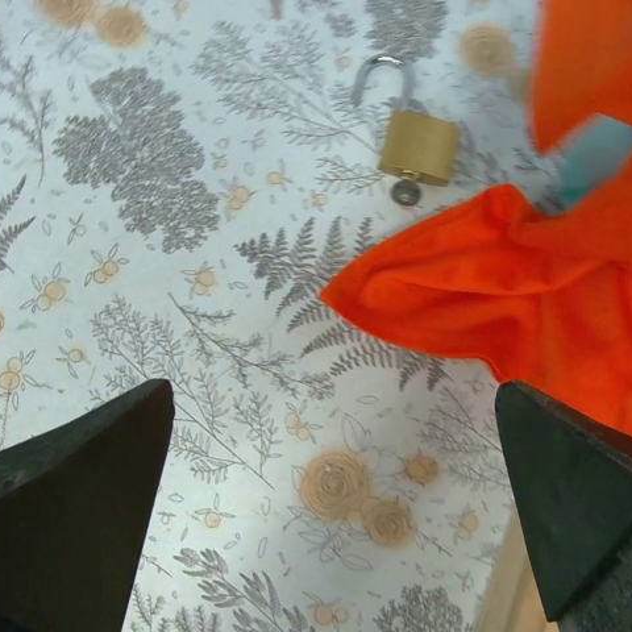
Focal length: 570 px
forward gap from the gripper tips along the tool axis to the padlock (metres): 0.248
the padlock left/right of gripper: right
